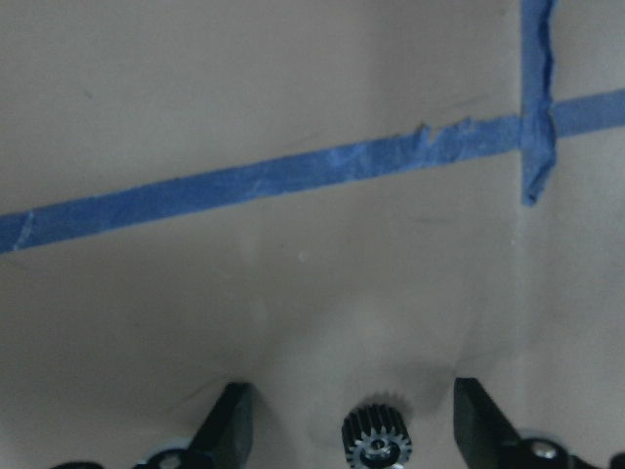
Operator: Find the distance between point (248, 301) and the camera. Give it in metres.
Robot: 0.133 metres.
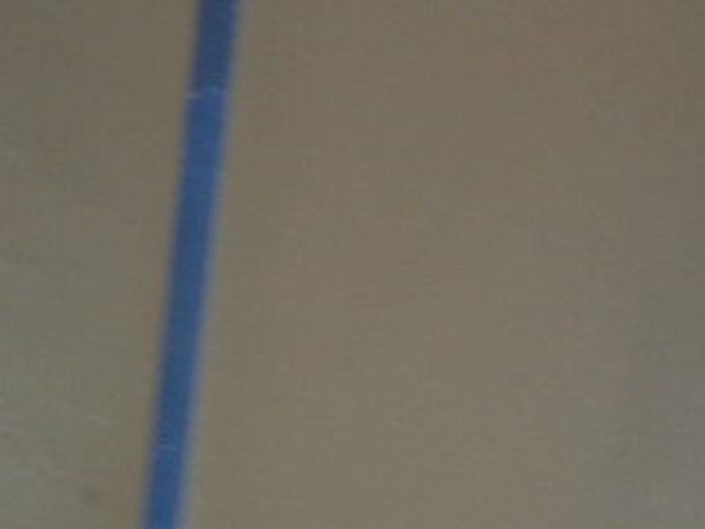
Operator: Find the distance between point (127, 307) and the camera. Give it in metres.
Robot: 0.258 metres.
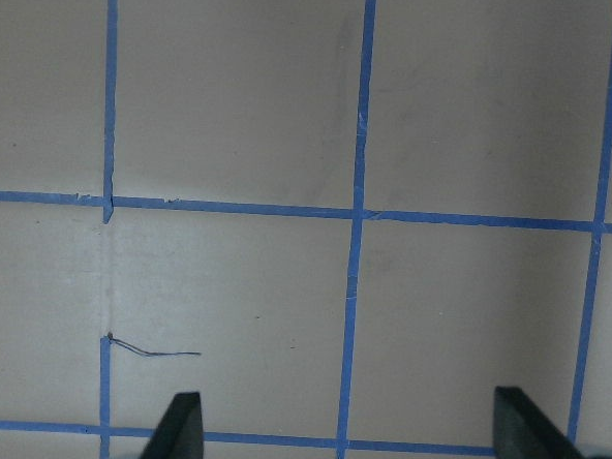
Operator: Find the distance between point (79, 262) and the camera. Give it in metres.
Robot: 0.482 metres.
